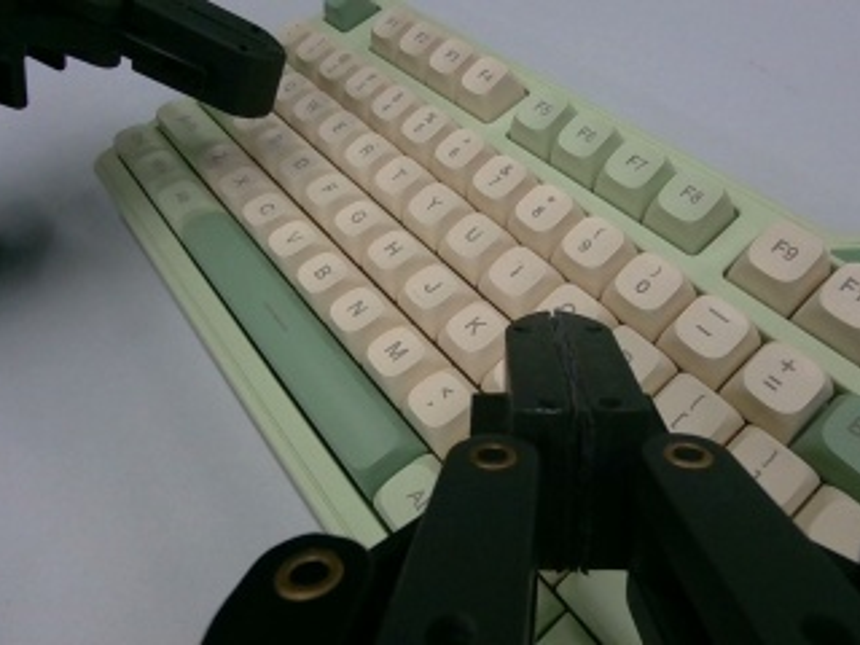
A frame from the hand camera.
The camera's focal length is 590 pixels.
Query: What displacement of the keyboard at <436, 202>, in camera-frame left/right, up/down and forward/back, would make it coincide with the green space bar at <358, 423>? Use centimeters.
Result: 1.5 left, then 6.0 down, then 3.3 back
Query: Is the green space bar skinnier than 3 centimetres? (yes/no)
Result: yes
